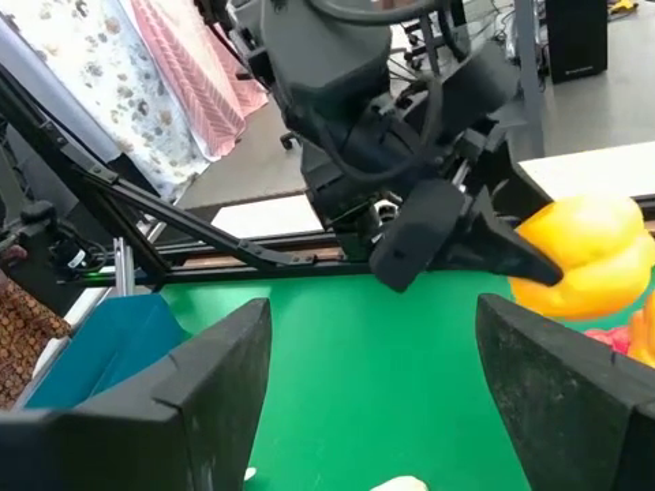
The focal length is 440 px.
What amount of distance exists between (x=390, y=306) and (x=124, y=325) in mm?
385

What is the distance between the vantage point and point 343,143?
0.270 meters

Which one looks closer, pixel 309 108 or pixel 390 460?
pixel 309 108

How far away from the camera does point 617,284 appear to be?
0.265 m

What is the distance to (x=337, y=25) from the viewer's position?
226 mm

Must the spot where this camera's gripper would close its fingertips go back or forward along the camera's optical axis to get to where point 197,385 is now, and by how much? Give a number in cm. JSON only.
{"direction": "back", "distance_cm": 4.5}

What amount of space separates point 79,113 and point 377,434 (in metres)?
2.676

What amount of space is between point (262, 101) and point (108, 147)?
1179mm

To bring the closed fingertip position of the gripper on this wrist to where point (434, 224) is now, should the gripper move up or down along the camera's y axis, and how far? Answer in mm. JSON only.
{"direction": "up", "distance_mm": 29}

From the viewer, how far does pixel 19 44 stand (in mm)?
2224

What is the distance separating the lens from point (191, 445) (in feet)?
0.199

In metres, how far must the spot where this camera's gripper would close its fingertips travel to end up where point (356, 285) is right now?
0.460

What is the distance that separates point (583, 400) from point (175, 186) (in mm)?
3041

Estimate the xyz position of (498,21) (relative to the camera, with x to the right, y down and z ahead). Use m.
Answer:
(0.935, -1.225, 2.408)

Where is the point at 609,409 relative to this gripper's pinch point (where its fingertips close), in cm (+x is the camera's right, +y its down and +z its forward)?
(3.0, 0.5, -4.7)

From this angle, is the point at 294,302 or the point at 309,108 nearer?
the point at 309,108

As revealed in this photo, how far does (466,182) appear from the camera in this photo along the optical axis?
0.302m

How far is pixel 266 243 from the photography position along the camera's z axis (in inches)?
25.80

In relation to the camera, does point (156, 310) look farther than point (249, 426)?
Yes

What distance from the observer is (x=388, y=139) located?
26.2 centimetres

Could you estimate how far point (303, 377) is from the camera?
19.46 inches

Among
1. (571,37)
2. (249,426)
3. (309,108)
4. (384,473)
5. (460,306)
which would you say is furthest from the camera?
(571,37)

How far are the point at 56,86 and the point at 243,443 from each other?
285.8 centimetres

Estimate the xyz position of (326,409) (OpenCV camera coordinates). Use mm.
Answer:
(-1, 168, 453)

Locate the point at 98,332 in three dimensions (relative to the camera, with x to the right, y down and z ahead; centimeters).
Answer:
(-31.9, 12.1, 61.2)

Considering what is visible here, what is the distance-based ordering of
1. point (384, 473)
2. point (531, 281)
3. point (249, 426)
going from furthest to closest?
point (384, 473), point (531, 281), point (249, 426)

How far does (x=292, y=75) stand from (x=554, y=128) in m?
1.960
